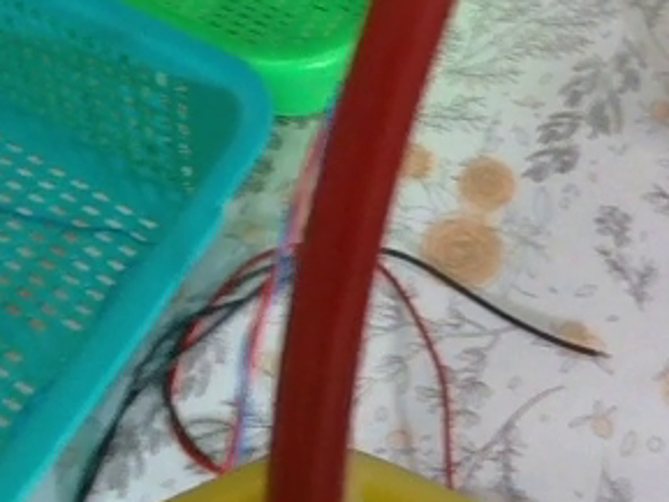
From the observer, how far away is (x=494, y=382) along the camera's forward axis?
0.420 m

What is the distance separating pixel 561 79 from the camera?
488 mm

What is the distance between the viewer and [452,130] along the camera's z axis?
476 mm

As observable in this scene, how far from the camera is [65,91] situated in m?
0.438

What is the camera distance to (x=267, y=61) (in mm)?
381

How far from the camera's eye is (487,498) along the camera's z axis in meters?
0.399

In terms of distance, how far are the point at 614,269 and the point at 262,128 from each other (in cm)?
19.2

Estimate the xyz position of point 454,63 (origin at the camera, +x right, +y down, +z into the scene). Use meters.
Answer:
(0.066, -0.104, 0.495)

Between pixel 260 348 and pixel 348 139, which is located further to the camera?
pixel 260 348

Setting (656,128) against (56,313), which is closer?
(56,313)

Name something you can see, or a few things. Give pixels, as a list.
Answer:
- red cable [348,213]

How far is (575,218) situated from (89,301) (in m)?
0.243

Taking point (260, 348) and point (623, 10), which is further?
point (623, 10)

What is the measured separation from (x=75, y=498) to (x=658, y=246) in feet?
0.971

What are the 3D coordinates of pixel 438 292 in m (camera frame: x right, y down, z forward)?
(0.049, 0.019, 0.438)

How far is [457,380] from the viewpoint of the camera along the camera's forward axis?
42.1 cm

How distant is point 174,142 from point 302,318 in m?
0.379

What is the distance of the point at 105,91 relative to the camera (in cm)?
42.0
